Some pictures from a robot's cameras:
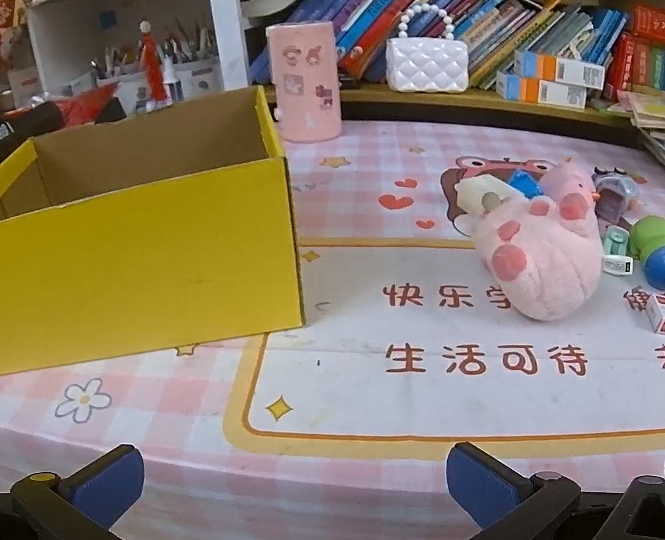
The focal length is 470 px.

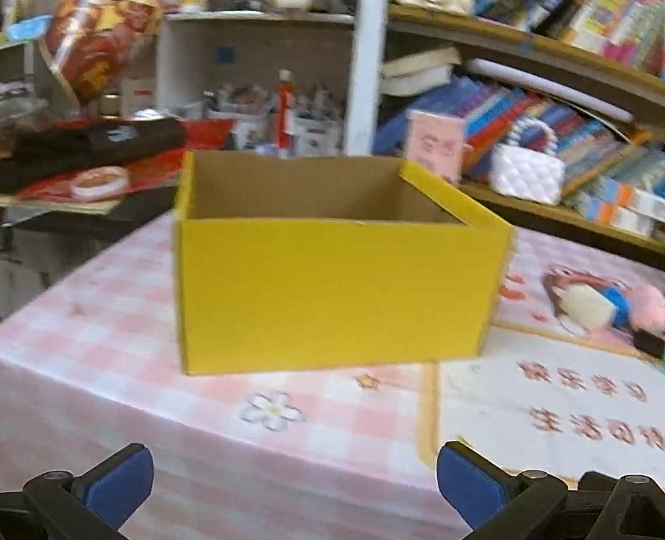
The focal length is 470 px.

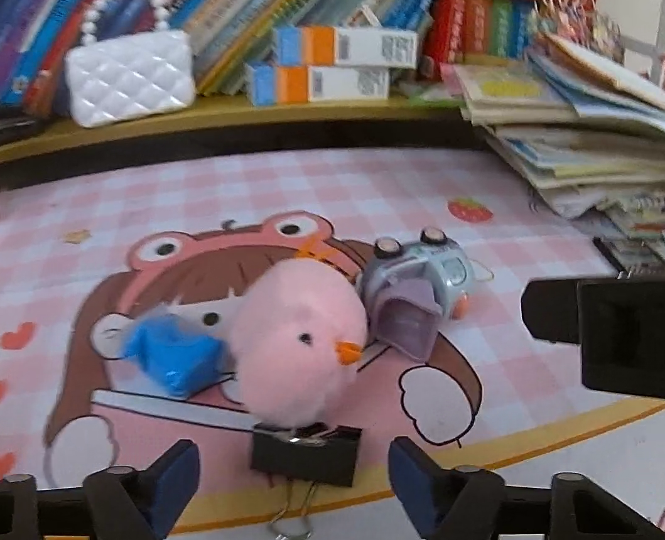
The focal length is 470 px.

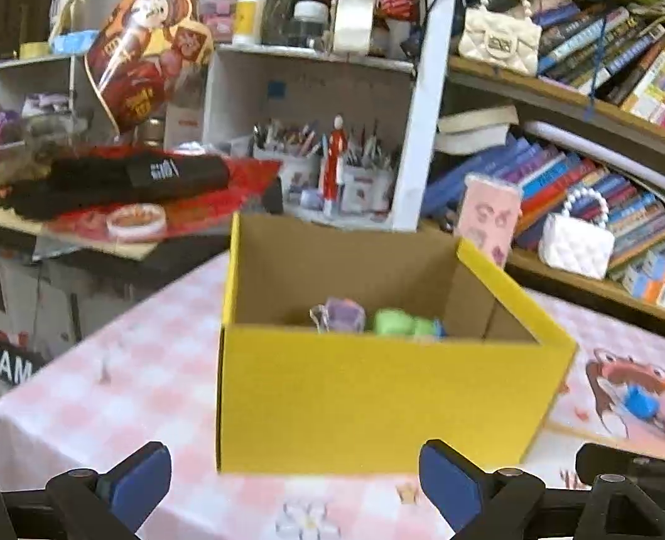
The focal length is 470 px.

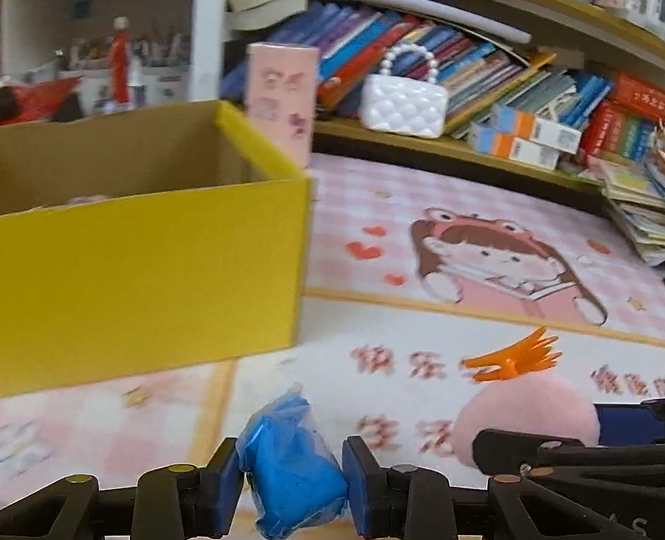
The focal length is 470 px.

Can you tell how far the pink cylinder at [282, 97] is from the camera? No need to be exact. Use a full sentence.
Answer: As far as I can tell, the pink cylinder at [282, 97] is 54 cm from the camera.
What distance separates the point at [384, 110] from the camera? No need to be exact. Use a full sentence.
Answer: The distance from the camera to the point at [384, 110] comes out to 66 cm.
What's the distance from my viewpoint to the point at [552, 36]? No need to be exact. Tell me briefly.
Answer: The point at [552, 36] is at a depth of 70 cm.
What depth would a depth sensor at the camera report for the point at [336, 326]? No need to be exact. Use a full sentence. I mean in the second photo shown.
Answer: From where the picture was taken, the point at [336, 326] is about 33 cm away.
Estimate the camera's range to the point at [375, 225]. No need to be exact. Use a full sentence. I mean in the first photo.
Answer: The range from the camera to the point at [375, 225] is 42 cm.
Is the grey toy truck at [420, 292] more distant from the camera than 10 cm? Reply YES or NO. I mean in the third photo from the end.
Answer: YES
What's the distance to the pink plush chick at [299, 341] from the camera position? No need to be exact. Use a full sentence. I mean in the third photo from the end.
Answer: In camera coordinates, the pink plush chick at [299, 341] has a depth of 17 cm.
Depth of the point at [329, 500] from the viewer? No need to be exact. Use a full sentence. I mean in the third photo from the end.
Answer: Along the camera's viewing axis, the point at [329, 500] is 16 cm out.
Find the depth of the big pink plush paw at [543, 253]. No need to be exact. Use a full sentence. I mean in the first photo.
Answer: The big pink plush paw at [543, 253] sits 27 cm from the camera.
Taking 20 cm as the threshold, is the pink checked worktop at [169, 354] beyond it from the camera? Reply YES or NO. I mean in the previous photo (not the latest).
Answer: YES
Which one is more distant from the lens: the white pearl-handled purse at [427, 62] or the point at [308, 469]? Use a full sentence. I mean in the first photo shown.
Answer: Comparing the white pearl-handled purse at [427, 62] with the point at [308, 469], the object at greater depth is the white pearl-handled purse at [427, 62].
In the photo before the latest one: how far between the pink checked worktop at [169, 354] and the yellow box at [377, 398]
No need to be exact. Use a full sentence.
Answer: Between the pink checked worktop at [169, 354] and the yellow box at [377, 398], the distance is 22 cm.
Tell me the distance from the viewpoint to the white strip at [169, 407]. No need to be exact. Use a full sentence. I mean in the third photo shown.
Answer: The distance from the camera to the white strip at [169, 407] comes out to 20 cm.
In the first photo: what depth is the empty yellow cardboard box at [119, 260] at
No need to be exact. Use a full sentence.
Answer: The empty yellow cardboard box at [119, 260] has a depth from the camera of 25 cm.
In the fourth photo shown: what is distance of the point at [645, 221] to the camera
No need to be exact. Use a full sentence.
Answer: The z-distance from the camera to the point at [645, 221] is 70 cm.
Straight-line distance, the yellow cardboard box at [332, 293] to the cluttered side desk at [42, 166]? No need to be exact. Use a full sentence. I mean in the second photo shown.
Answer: The distance from the yellow cardboard box at [332, 293] to the cluttered side desk at [42, 166] is 61 cm.
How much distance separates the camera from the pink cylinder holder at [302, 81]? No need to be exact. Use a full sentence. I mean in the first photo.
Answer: The camera is separated from the pink cylinder holder at [302, 81] by 57 cm.
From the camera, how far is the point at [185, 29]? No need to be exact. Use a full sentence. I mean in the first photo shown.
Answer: Relative to the camera, the point at [185, 29] sits at a depth of 87 cm.
